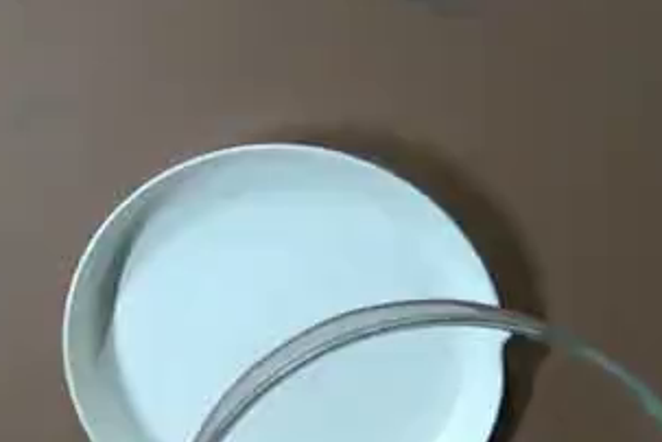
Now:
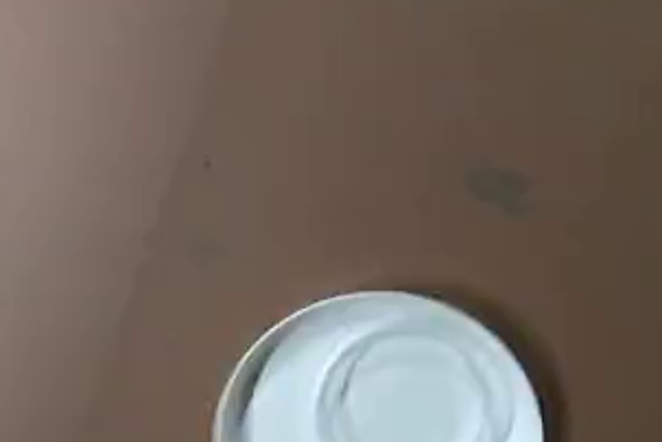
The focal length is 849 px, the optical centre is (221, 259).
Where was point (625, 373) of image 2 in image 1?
[617, 225]
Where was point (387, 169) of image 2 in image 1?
out of view
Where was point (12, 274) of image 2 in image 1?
out of view
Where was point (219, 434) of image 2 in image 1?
[78, 354]
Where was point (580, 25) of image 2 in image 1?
out of view
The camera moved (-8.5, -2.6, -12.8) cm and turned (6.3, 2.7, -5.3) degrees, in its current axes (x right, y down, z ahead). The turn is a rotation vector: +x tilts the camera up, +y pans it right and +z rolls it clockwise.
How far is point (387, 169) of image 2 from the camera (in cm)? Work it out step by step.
In image 1: out of view, so can't triangulate
Estimated depth ≈ 46.7 cm
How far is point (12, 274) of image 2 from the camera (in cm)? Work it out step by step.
In image 1: out of view, so can't triangulate
Estimated depth ≈ 50.3 cm
